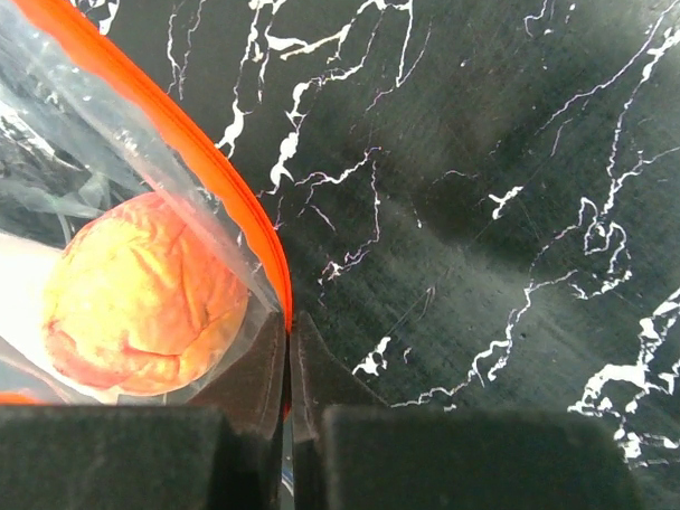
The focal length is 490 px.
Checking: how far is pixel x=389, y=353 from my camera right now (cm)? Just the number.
24.6

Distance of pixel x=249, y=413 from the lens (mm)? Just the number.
73

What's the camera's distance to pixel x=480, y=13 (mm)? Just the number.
179

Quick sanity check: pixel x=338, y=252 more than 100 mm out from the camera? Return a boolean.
true

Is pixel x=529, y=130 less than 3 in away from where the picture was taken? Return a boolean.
false

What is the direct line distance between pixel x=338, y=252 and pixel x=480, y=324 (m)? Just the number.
0.073

